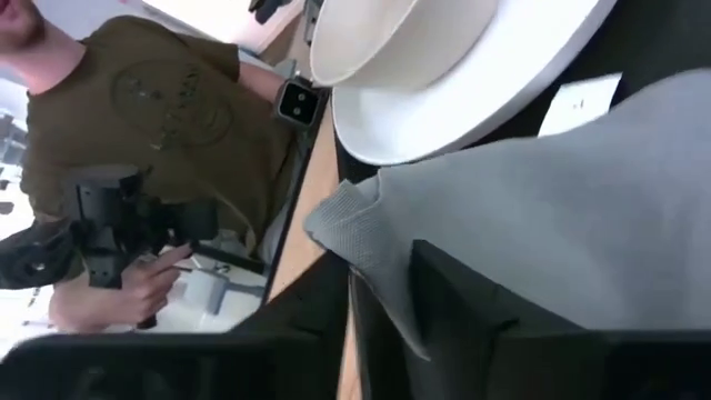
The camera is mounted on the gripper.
which direction should the robot hand go, and how much, to face the white tag straight on
a) 9.7 cm to the left, 4.0 cm up b) 9.7 cm to the left, 4.0 cm down c) 9.7 cm to the right, 4.0 cm down d) 9.7 cm to the right, 4.0 cm up
Answer:
d
What's the range from the camera to the grey napkin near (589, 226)?
a) 13.3 cm b) 23.4 cm c) 41.4 cm d) 73.0 cm
Answer:
a
Check whether the end effector's approach axis comes within 4 cm of the grey napkin.
a) No b) Yes
Answer:
a
Along the line the hand is pointing, how far ahead of the fingertips does the white tag lie?
a) 5.1 cm b) 2.1 cm c) 8.1 cm d) 3.2 cm
Answer:
c
